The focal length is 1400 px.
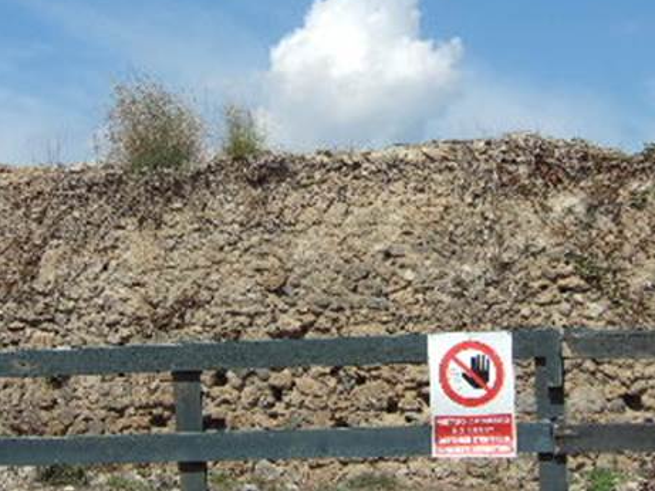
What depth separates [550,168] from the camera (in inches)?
537

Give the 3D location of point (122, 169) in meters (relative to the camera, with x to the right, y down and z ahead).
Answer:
(-2.22, -0.82, 15.10)

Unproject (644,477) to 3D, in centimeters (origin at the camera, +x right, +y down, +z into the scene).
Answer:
(233, 171, 1040)

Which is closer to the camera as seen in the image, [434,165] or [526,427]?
[526,427]

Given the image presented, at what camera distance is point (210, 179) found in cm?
1458

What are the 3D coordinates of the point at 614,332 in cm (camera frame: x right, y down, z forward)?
(142, 43, 696)

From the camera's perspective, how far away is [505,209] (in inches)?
535

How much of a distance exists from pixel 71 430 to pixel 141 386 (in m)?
0.97

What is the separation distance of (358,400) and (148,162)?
12.2ft

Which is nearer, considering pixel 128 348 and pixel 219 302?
pixel 128 348

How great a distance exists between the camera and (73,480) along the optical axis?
12625 millimetres

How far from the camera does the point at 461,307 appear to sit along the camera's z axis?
13.5m

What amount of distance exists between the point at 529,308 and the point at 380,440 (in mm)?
6626

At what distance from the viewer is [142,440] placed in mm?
7200

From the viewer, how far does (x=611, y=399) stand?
12901 millimetres

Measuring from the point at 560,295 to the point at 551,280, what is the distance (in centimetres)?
17

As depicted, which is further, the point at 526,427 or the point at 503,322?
the point at 503,322

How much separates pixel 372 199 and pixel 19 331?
13.8ft

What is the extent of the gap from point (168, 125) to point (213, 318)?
2.66 meters

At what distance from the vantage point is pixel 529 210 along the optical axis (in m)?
13.5

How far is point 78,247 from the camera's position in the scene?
49.1ft
